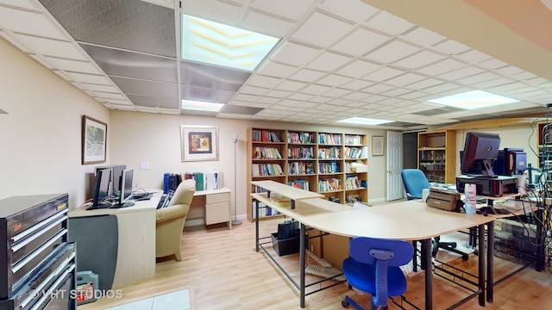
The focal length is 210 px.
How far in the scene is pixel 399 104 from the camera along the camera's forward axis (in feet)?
11.3

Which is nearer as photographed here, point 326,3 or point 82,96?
point 326,3

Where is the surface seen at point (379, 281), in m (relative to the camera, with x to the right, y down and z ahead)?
(0.68, 0.83, 1.37)

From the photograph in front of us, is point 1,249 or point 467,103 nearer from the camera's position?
point 1,249

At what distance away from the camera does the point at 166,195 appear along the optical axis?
3.48m

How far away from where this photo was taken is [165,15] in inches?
48.5

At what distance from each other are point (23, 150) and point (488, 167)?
4293mm

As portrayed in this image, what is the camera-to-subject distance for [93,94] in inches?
108

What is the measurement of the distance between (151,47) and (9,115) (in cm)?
113

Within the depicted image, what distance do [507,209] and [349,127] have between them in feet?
13.2

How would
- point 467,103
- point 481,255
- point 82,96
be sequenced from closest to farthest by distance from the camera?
point 481,255 → point 82,96 → point 467,103

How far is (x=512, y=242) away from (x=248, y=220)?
4.15m

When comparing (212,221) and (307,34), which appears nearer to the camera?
(307,34)

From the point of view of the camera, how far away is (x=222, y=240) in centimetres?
347

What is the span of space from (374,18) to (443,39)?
25.7 inches

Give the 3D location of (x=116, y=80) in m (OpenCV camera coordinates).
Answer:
(-1.74, -0.81, 2.27)

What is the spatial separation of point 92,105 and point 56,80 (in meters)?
0.93

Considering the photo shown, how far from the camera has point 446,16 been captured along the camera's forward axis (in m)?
1.11

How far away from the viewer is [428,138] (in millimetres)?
5996

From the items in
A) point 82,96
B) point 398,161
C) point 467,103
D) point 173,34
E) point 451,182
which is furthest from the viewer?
point 398,161

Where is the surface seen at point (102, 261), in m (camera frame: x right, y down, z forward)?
(-1.82, 1.11, 2.18)

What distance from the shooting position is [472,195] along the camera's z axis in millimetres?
2029

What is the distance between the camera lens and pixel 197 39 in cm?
155
